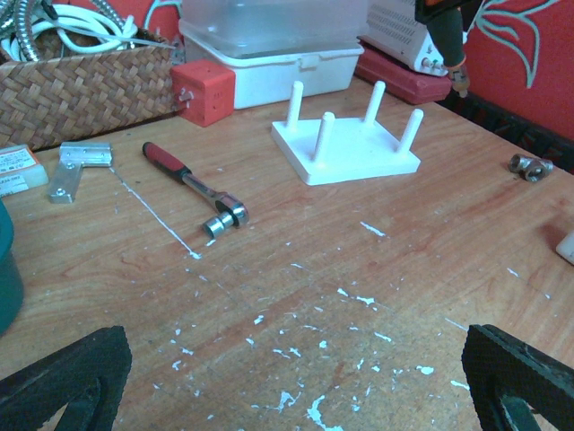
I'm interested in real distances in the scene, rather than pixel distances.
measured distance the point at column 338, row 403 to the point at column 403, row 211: 22 centimetres
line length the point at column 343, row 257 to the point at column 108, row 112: 29 centimetres
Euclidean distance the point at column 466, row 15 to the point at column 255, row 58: 38 centimetres
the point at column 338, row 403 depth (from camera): 22 centimetres
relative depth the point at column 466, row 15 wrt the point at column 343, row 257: 26 centimetres
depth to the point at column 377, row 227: 35 centimetres
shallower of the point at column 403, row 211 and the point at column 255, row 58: The point at column 403, row 211
